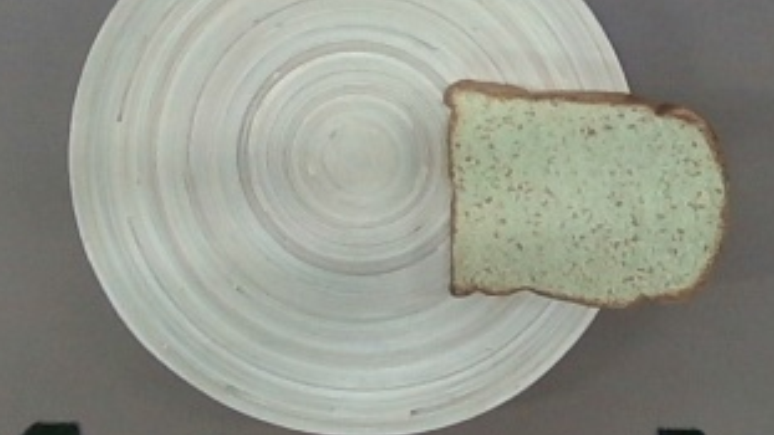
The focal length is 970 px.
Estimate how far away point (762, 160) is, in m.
0.539
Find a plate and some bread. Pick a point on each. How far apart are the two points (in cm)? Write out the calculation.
Plate: at (262, 195), depth ≈ 53.5 cm
Bread: at (588, 195), depth ≈ 48.8 cm
Offset in the image plane ≈ 17.3 cm
Depth offset = 53.5 - 48.8 = 4.7 cm
Straight-line distance = √(offset in the image plane² + depth offset²) = √(17.3² + 4.7²) = 17.9 cm
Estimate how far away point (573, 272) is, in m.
0.497
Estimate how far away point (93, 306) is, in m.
0.559
